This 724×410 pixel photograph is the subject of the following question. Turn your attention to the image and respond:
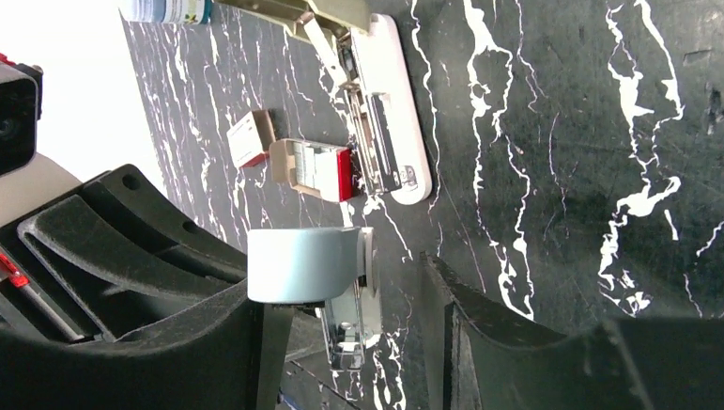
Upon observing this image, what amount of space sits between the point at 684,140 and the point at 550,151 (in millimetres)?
47

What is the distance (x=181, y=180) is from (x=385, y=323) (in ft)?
1.545

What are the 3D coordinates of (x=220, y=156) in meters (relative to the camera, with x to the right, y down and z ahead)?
(-0.166, -0.056, 0.484)

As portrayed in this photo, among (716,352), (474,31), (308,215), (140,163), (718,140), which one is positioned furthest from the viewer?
(140,163)

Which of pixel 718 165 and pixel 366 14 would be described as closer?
pixel 718 165

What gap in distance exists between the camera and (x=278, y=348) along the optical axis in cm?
12.0

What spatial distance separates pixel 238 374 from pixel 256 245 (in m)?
0.028

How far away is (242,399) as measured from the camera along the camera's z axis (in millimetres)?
89

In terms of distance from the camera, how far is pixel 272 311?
11.3 centimetres

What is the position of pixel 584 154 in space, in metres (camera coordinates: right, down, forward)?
(0.090, -0.020, 0.160)

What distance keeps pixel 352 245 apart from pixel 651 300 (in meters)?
0.128

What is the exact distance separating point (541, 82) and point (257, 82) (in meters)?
0.267

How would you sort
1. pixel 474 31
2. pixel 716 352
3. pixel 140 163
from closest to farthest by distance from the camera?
pixel 716 352 → pixel 474 31 → pixel 140 163

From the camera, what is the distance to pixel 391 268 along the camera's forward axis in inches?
10.89

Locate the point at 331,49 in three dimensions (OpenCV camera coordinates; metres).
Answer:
(-0.016, -0.079, 0.208)

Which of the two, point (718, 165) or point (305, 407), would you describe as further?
point (305, 407)

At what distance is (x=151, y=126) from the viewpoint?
0.716m

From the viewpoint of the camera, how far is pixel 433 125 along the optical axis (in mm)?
219

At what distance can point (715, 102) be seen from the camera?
125mm

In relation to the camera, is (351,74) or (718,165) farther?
(351,74)

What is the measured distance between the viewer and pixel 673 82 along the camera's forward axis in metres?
0.132

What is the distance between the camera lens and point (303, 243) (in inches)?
3.60

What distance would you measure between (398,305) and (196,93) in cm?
37.3
